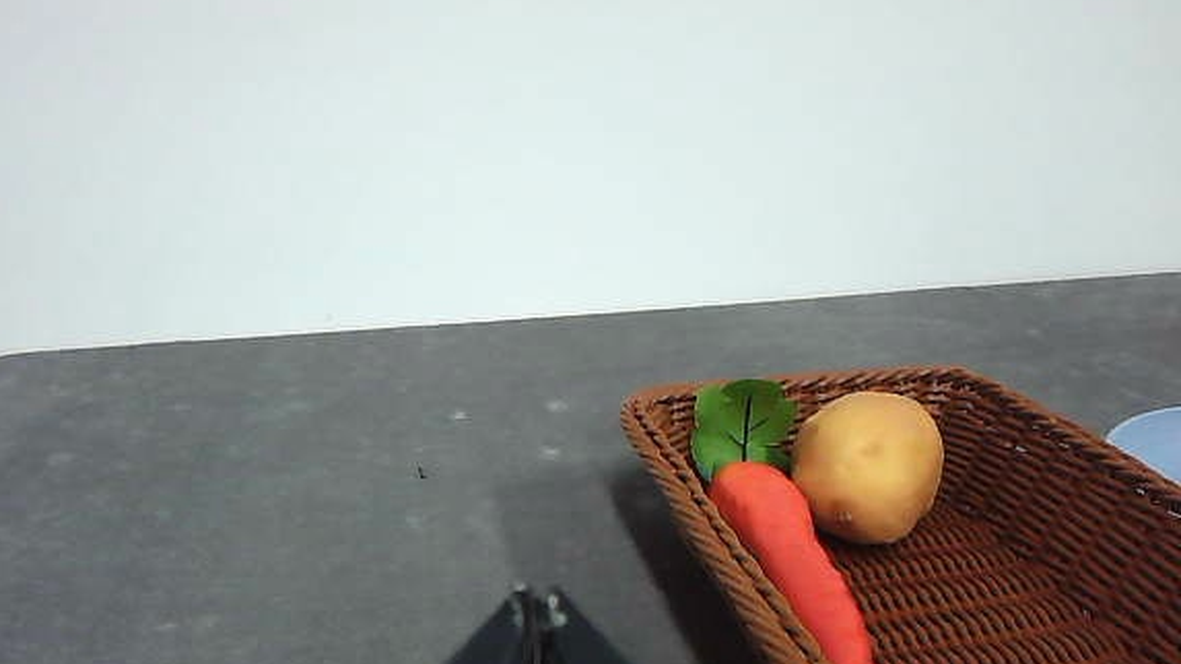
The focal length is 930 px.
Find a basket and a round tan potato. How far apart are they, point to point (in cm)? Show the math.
Basket: at (1023, 615), depth ≈ 37.0 cm
Round tan potato: at (866, 454), depth ≈ 39.5 cm
Offset in the image plane ≈ 8.2 cm
Depth offset = 39.5 - 37.0 = 2.5 cm
Distance = √(offset in the image plane² + depth offset²) = √(8.2² + 2.5²) = 8.6 cm
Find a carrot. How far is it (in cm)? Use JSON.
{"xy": [757, 500], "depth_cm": 39.0}
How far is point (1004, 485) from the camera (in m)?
0.430
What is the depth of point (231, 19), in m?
0.646
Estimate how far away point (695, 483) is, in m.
0.369
